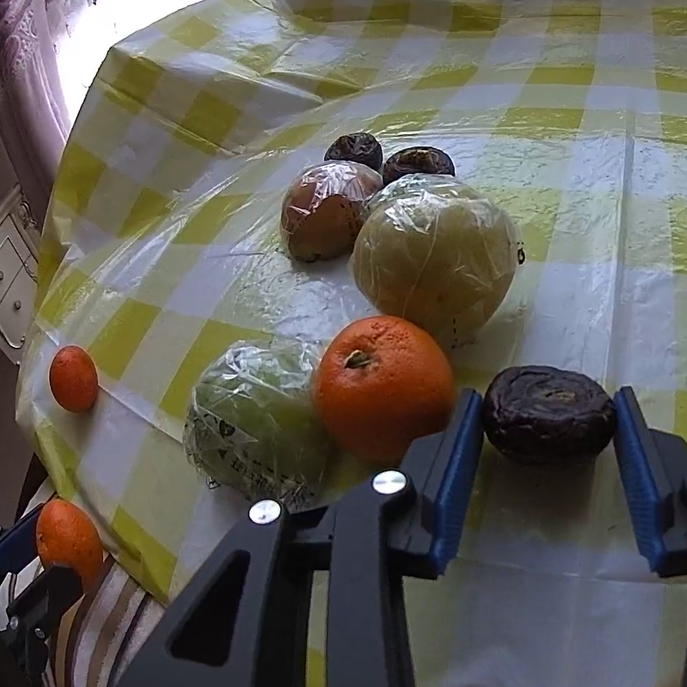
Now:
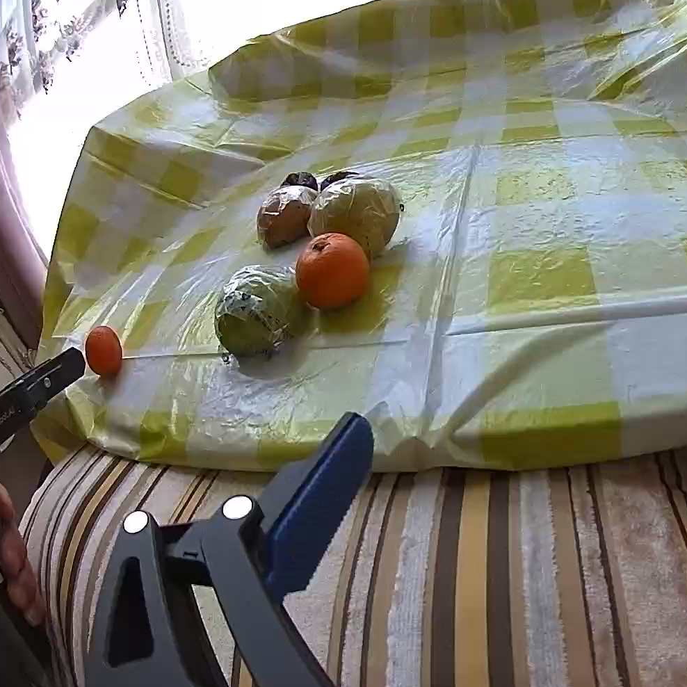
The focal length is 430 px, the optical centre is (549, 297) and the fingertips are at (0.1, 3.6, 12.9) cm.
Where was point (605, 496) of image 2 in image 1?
out of view
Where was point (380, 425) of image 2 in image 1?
out of view
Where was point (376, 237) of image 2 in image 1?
[471, 317]
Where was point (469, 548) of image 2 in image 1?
out of view
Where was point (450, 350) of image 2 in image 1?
[605, 614]
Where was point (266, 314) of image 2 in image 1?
[261, 465]
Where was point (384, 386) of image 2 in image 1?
[480, 659]
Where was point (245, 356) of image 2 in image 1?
[242, 491]
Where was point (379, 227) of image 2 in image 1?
[479, 301]
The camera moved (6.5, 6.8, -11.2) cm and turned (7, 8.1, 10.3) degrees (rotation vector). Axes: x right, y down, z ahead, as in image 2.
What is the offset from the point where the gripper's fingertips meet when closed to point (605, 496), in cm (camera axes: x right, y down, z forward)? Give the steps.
In image 1: out of view, so can't triangulate
Depth by eye: about 16.0 cm
Right of the camera: about 2.2 cm
Down from the camera: about 8.1 cm
Offset = (right, down, depth) - fingertips = (2.2, 8.1, 16.0) - (0.1, 3.6, 12.9) = (2.1, 4.5, 3.1) cm
Between the fingers? no
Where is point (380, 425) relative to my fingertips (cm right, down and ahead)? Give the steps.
In image 1: out of view, so can't triangulate
Depth by eye: about 16.7 cm
Right of the camera: about -7.2 cm
Down from the camera: about 5.5 cm
Offset = (right, down, depth) - fingertips = (-7.2, 5.5, 16.7) - (0.1, 3.6, 12.9) = (-7.3, 1.9, 3.8) cm
Between the fingers? no
